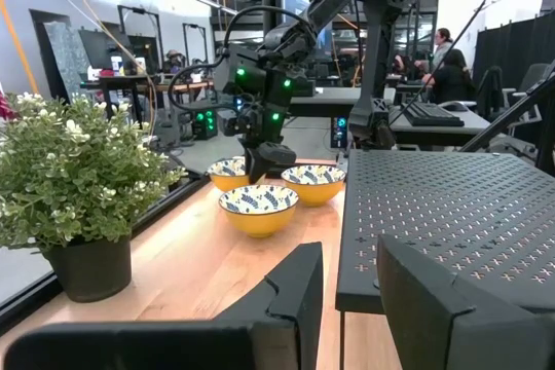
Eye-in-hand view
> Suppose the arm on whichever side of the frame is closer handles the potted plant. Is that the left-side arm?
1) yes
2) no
1) yes
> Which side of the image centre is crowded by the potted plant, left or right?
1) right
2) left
2) left
